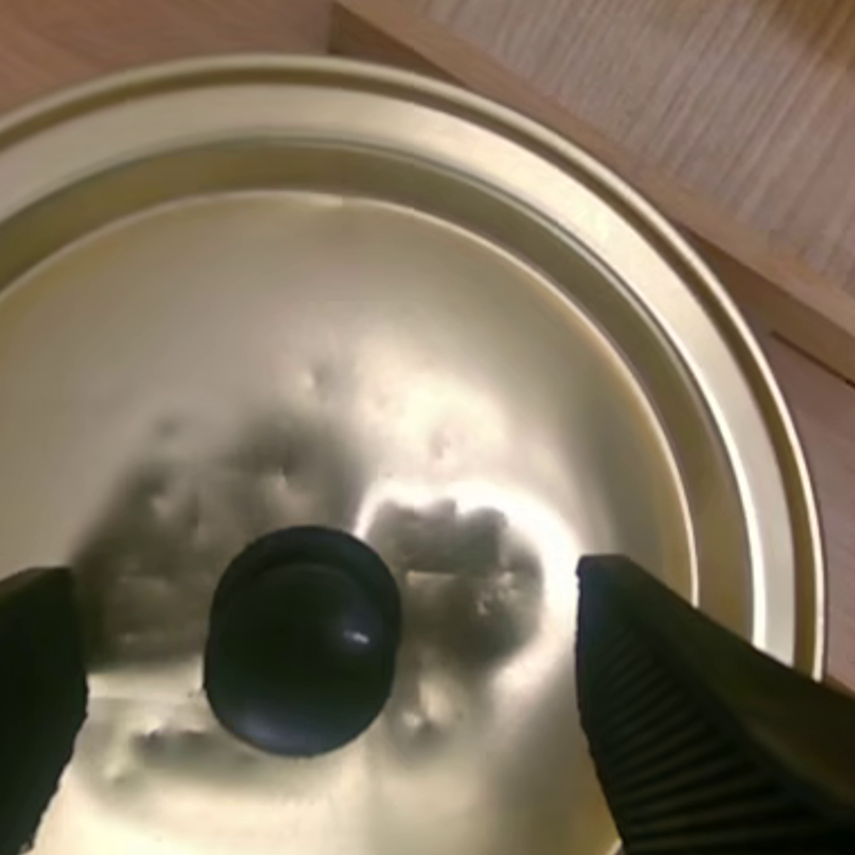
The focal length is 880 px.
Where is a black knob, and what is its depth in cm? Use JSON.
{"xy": [302, 651], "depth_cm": 11.7}
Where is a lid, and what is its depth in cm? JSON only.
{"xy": [201, 307], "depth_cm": 13.3}
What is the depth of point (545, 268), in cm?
14.2
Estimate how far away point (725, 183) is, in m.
0.21
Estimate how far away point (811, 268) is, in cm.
21.4
